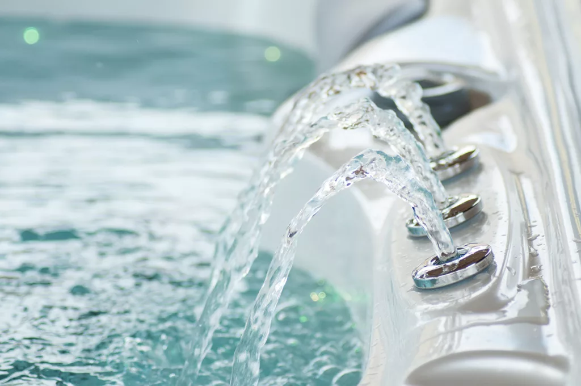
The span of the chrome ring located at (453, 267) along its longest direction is 4.9 cm.
